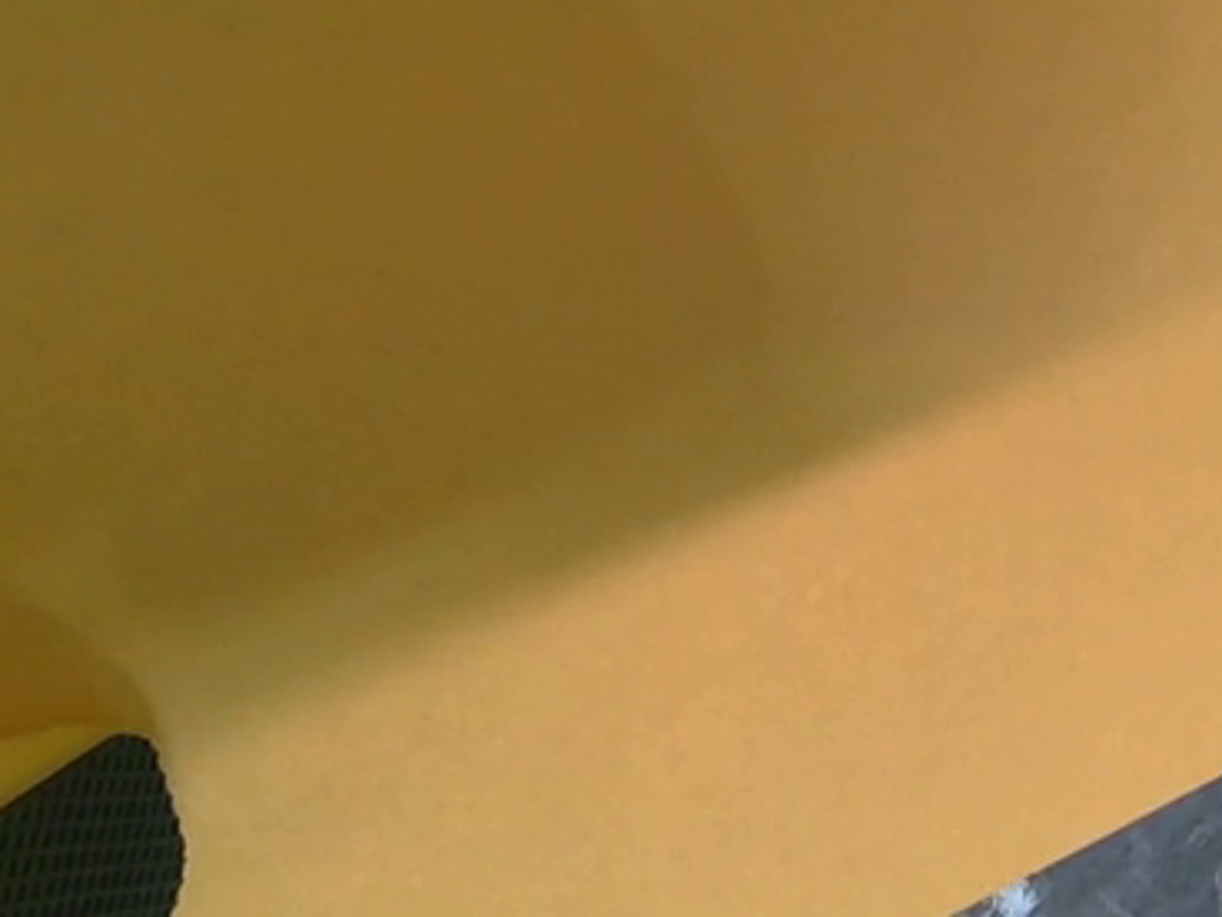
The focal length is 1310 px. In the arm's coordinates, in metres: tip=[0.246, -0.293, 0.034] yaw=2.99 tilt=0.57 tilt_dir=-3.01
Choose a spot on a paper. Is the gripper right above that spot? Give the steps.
Paper: at (732, 167)
Going straight down, the gripper lands at: (660, 645)
Error right in the picture ~ 0.008 m
Error up in the picture ~ 0.041 m
Picture right, in the arm's axes = (cos(yaw), sin(yaw)) = (cos(2.99), sin(2.99)) = (-0.989, 0.151)
Picture up, in the arm's axes = (-sin(yaw), cos(yaw)) = (-0.151, -0.989)
Move = error right * picture right + error up * picture up = 0.008 * (-0.989, 0.151) + 0.041 * (-0.151, -0.989) = (-0.014, -0.039) m
Target = tip + move = (0.246, -0.293) + (-0.014, -0.039) = (0.232, -0.332) m
Distance to move = sqrt((-0.014)**2 + (-0.039)**2) = 0.041 m
Lined up (within 0.02 m)? 0.041 >= 0.02, so no
